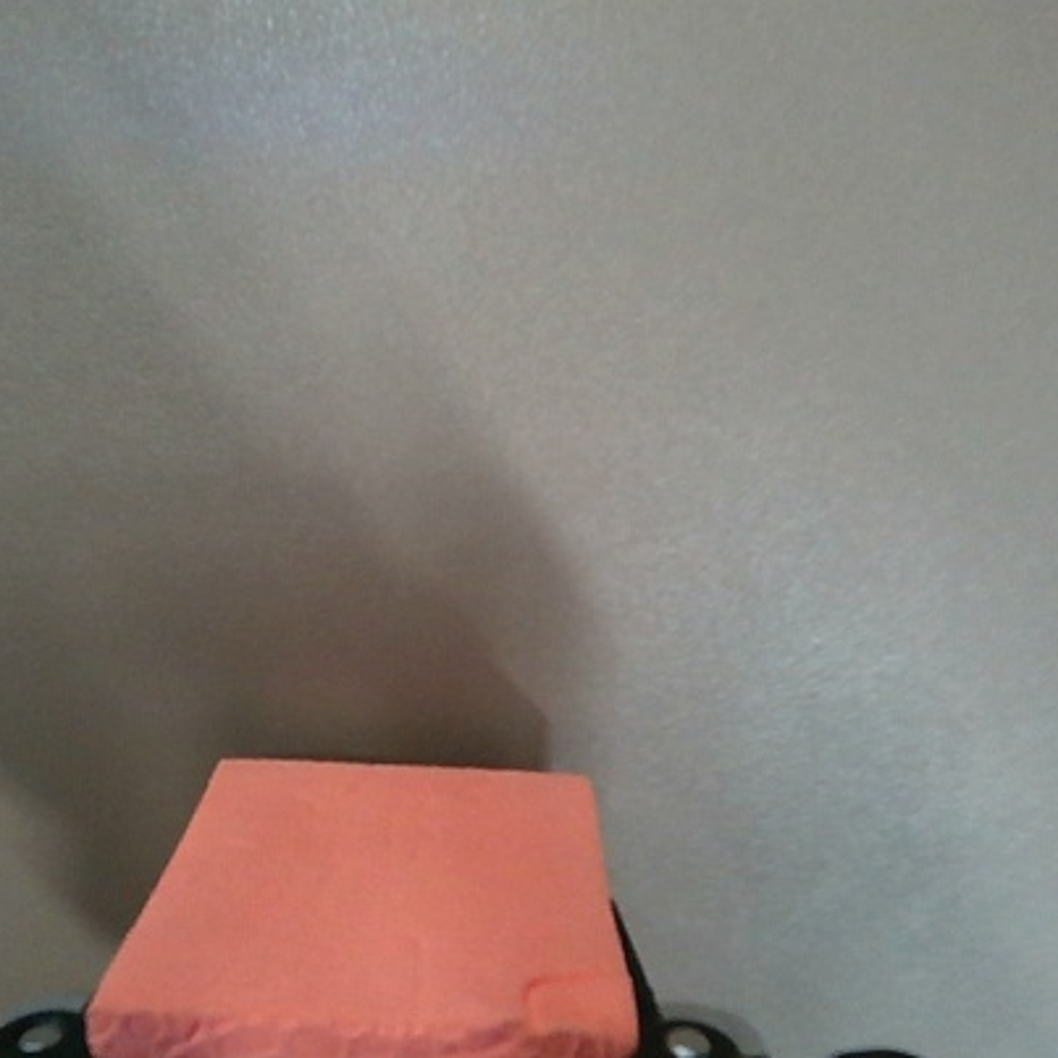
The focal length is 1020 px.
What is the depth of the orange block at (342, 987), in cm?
11.4
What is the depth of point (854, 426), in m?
0.158
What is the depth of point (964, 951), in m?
0.185
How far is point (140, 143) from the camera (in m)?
0.145
